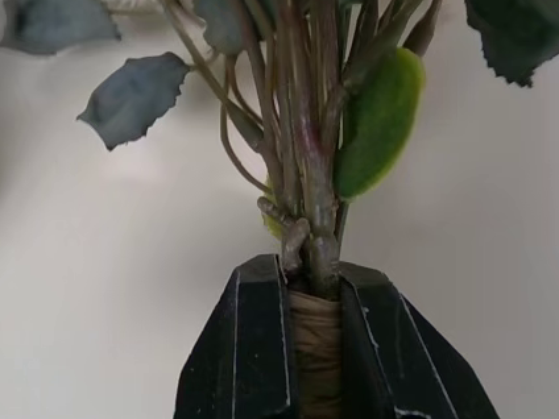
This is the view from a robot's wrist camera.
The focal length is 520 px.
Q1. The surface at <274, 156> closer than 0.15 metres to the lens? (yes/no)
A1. Yes

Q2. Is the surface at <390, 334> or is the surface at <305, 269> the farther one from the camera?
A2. The surface at <305, 269>

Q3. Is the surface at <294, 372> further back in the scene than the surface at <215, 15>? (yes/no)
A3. No

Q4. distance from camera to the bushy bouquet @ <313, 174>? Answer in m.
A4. 0.09 metres

